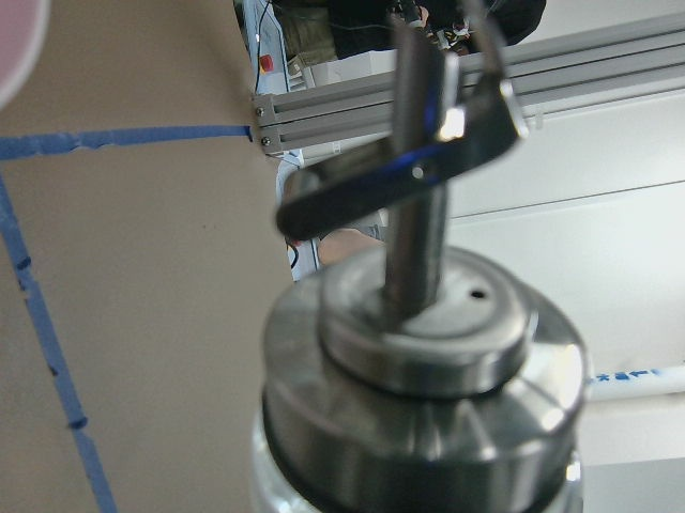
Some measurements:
Estimate the distance between the camera and point (282, 271). Round it. Spell it out. -> fifty-eight centimetres
Is it point (182, 332) or point (203, 162) that's closer to the camera? -> point (182, 332)
quick q: point (152, 210) under 60 centimetres from the cam? (yes/no) -> yes
Report the depth value at point (441, 234). Round it. Spell it out. -> thirteen centimetres
Work out how far point (16, 344) is from the camera's viewpoint. Round it. Spell it out. -> twenty centimetres
Find the depth of point (261, 461). Round it. Spell it out. -> fourteen centimetres
How far does point (203, 162) sit from point (282, 271)? Round it. Spell it out. -> twenty centimetres
